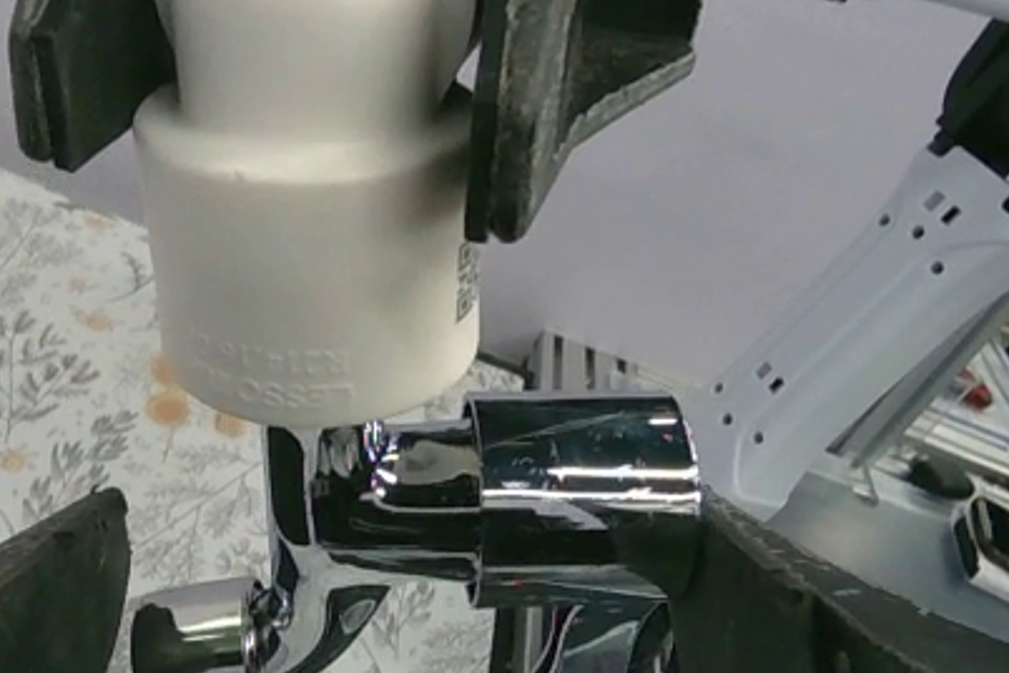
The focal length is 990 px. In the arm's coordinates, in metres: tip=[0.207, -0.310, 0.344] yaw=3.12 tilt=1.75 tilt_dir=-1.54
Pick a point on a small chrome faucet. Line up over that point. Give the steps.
Small chrome faucet: at (505, 503)
Where the gripper would land: (393, 516)
Error right in the picture ≈ 0.007 m
Error up in the picture ≈ -0.018 m
Picture right, in the arm's axes = (cos(yaw), sin(yaw)) = (cos(3.12), sin(3.12)) = (-1.000, 0.022)
Picture up, in the arm's axes = (-sin(yaw), cos(yaw)) = (-0.022, -1.000)
Move = error right · picture right + error up · picture up = 0.007 · (-1.000, 0.022) + (-0.018) · (-0.022, -1.000) = (-0.007, 0.018) m
Target = tip + move = (0.207, -0.310) + (-0.007, 0.018) = (0.200, -0.292) m
Length of the move = √((-0.007)² + 0.018²) = 0.019 m
Lined up already (within 0.02 m)? 0.019 < 0.02, so yes
